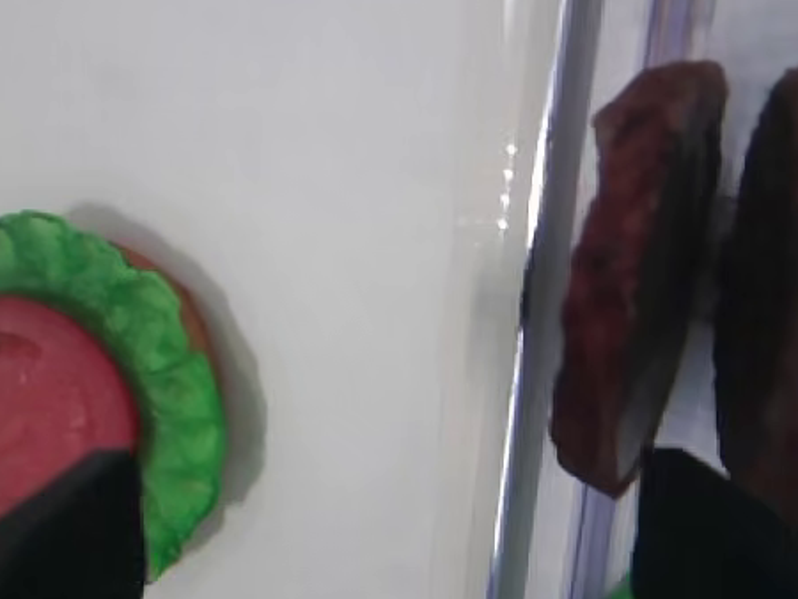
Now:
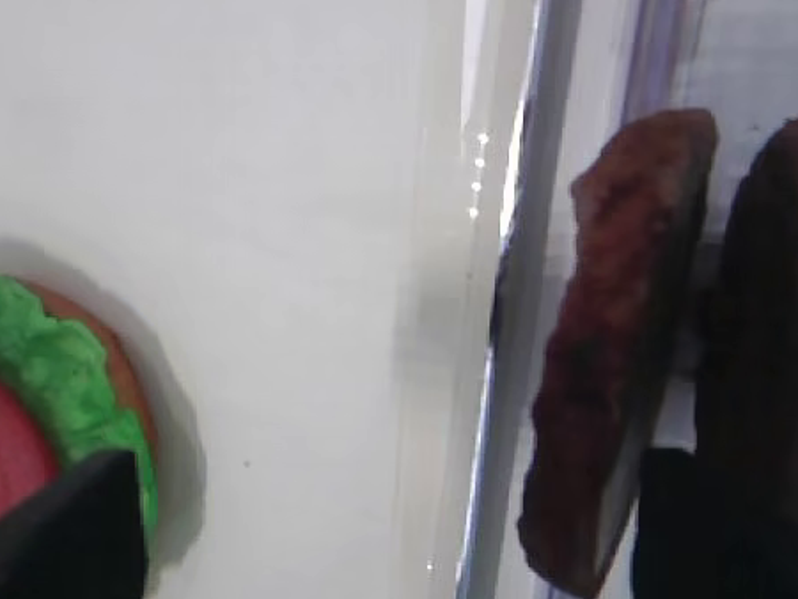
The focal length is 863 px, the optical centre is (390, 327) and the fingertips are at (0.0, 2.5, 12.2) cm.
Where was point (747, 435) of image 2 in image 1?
[753, 347]
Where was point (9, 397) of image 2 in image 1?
[94, 342]
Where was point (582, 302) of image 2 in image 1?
[601, 214]
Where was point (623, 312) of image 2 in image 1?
[637, 221]
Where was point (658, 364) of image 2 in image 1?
[674, 293]
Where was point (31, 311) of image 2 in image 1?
[113, 262]
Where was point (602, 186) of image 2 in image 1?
[618, 115]
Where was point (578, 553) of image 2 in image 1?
[602, 439]
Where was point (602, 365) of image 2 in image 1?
[618, 267]
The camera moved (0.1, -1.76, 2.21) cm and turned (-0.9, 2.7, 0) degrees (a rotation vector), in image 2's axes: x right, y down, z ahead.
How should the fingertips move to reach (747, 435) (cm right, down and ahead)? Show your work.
Same point in image 1: (753, 347)
Lens distortion: small
With the camera's turn undone = (753, 347) rotated by (0.9, -2.7, 0) degrees = (706, 333)
Parallax in y = 333 - 435 = -102 px
Pixels from centre = 333 - 327 = 6 px
Depth = (focal length · move down - pixels from centre · move ahead) / parallax = (863 · (-1.76) - 6 · 2.21) / (-102) = (-1518.88 - 13.26) / (-102) = -1532.14 / (-102) = 15.0 cm
Right of the camera = (x - centre x) · depth / focal length = (747 - 390) · 15.0 / 863 = 6.2 cm
Down from the camera = (y - centre y) · depth / focal length = (435 - 327) · 15.0 / 863 = 1.9 cm
Offset = (right, down, depth) - fingertips = (6.2, 1.9, 15.0) - (0.0, 2.5, 12.2) = (6.2, -0.6, 2.8) cm
Between the fingers? no
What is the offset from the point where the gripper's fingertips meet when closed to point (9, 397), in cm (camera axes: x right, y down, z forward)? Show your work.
Same point in image 1: (94, 342)
Lens distortion: small
With the camera's turn undone = (94, 342) rotated by (0.9, -2.7, 0) degrees = (48, 329)
Parallax in y = 329 - 397 = -68 px
Pixels from centre = 329 - 327 = 2 px
Depth = (focal length · move down - pixels from centre · move ahead) / parallax = (863 · (-1.76) - 2 · 2.21) / (-68) = (-1518.88 - 4.42) / (-68) = -1523.3 / (-68) = 22.4 cm
Right of the camera = (x - centre x) · depth / focal length = (9 - 390) · 22.4 / 863 = -9.9 cm
Down from the camera = (y - centre y) · depth / focal length = (397 - 327) · 22.4 / 863 = 1.8 cm
Offset = (right, down, depth) - fingertips = (-9.9, 1.8, 22.4) - (0.0, 2.5, 12.2) = (-9.9, -0.7, 10.2) cm
Between the fingers? no
